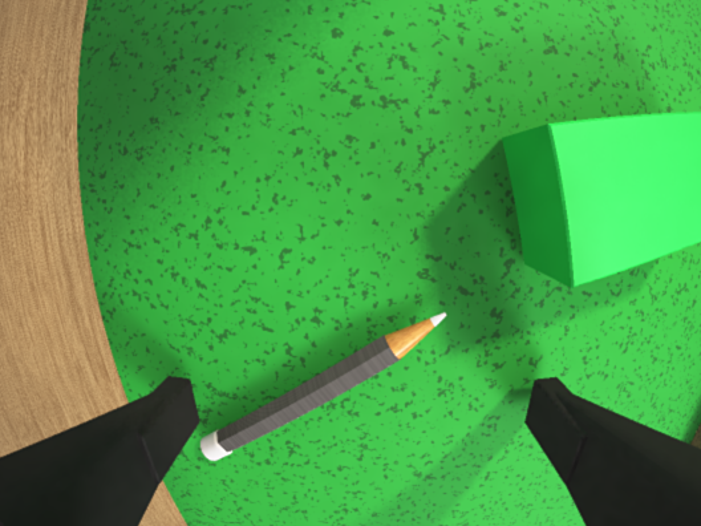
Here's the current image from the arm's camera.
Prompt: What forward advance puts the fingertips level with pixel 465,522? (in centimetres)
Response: 0.7cm

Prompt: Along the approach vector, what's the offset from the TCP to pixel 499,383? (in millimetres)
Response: 6mm

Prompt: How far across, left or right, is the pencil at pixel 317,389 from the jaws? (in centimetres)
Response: 1.3cm left

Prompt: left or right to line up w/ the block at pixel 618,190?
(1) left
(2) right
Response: 2

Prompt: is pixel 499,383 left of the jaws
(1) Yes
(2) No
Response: 2

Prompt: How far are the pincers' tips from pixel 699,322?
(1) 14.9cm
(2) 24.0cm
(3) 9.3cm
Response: 1

